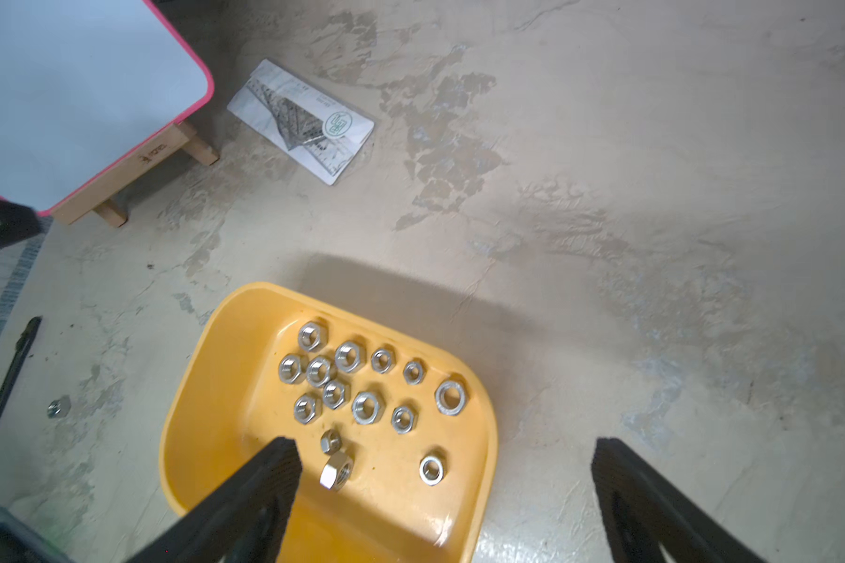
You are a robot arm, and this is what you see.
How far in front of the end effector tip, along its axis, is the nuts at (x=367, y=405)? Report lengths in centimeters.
Looks like 13.8cm.

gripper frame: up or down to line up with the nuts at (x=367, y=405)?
You'd move down.

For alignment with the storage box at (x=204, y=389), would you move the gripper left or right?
That's left.

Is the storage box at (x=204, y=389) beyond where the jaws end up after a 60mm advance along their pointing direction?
Yes.

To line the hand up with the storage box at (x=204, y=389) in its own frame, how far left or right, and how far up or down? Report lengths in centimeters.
Shift 20.7cm to the left and 11.1cm down.

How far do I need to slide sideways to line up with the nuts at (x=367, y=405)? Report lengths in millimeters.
Best guess: 69mm to the left.

